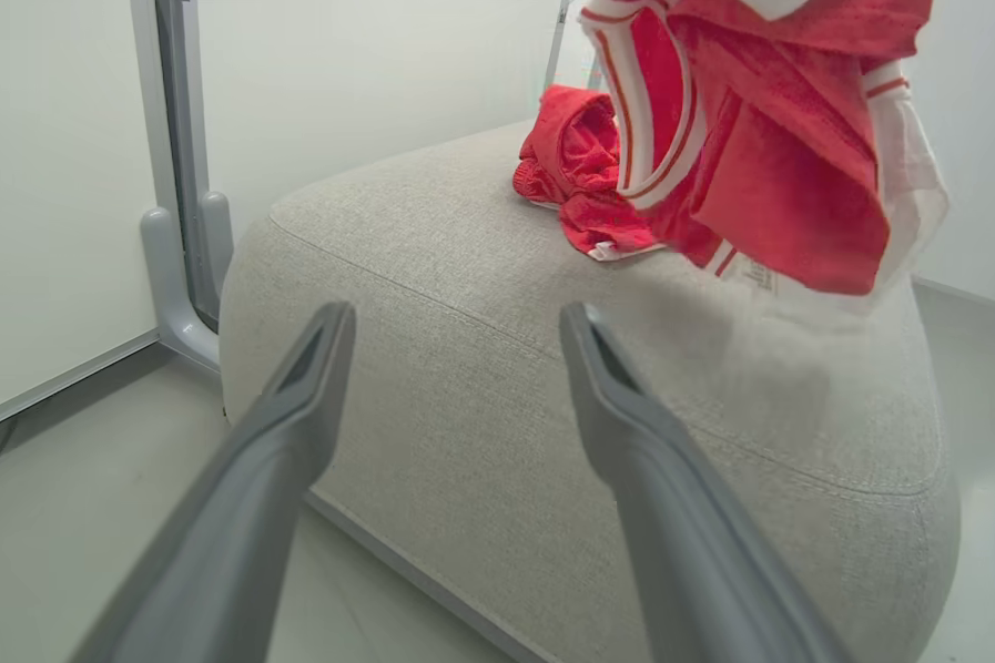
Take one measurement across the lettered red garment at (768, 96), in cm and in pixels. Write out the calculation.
True span ~ 12.6 cm
Edges: (612, 96), (906, 96)
Apparent span = 906 - 612 = 294 px
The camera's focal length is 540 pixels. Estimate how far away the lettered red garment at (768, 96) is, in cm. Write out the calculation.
Distance from the camera = focal length * true span / apparent span = 540 * 12.6 / 294 = 23.1 cm
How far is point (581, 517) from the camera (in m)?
0.32
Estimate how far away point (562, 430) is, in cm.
31.6
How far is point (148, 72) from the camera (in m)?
0.57
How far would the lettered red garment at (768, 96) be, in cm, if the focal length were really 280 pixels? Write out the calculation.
Distance from the camera = focal length * true span / apparent span = 280 * 12.6 / 294 = 12.0 cm
